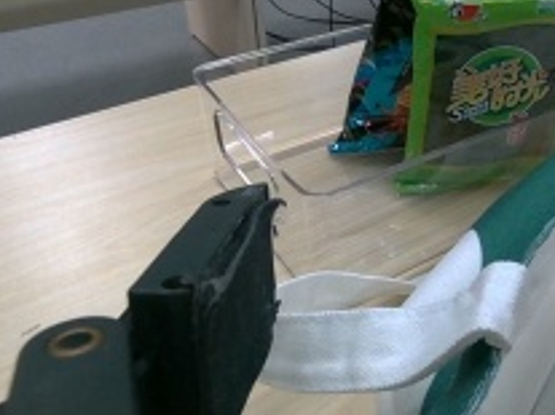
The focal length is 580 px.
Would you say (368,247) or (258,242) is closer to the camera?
(258,242)

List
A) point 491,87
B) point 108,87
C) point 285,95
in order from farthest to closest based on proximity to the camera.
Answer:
point 108,87 > point 285,95 > point 491,87

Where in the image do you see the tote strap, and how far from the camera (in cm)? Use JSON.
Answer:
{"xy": [387, 330], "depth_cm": 16.5}

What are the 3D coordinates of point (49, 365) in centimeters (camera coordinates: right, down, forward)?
(-2.4, 1.7, 6.9)

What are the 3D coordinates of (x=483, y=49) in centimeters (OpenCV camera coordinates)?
(10.8, -8.3, 29.0)

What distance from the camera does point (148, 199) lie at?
1.289ft

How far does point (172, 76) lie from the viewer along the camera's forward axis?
193.5cm

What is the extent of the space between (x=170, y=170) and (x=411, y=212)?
0.557 feet

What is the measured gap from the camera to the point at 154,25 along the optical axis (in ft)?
7.32

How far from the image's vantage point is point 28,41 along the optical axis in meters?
2.18

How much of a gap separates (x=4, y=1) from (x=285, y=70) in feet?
3.85

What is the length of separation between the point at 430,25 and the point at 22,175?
289 millimetres

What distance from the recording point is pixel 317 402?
0.872 ft

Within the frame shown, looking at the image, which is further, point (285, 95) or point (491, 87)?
point (285, 95)

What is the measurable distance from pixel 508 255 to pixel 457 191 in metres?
0.18

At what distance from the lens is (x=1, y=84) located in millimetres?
1935

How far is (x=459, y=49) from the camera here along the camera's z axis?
0.29 m

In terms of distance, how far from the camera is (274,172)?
27.9cm
